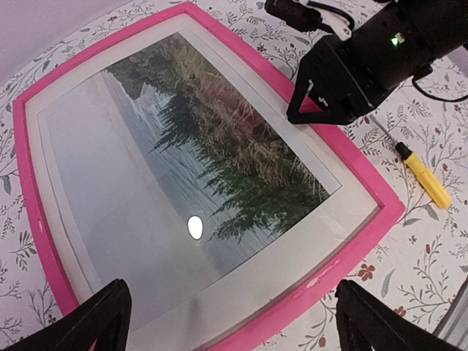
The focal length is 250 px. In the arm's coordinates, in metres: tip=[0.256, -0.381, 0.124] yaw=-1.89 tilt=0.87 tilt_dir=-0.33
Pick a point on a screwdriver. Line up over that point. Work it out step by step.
Screwdriver: at (426, 178)
Going straight down, the gripper lands at: (232, 287)
Gap right in the image ≈ 0.223 m
Gap up in the image ≈ 0.093 m
Image right, in the arm's axes = (cos(yaw), sin(yaw)) = (cos(-1.89), sin(-1.89)) = (-0.314, -0.949)
Image up, in the arm's axes = (-sin(yaw), cos(yaw)) = (0.949, -0.314)
Move = gap right · image right + gap up · image up = 0.223 · (-0.314, -0.949) + 0.093 · (0.949, -0.314) = (0.018, -0.241) m
Goal = tip + move = (0.256, -0.381) + (0.018, -0.241) = (0.274, -0.622) m
Distance to move = √(0.018² + (-0.241)²) = 0.242 m
Lined up before the move (within 0.02 m)? 0.242 ≥ 0.02, so no
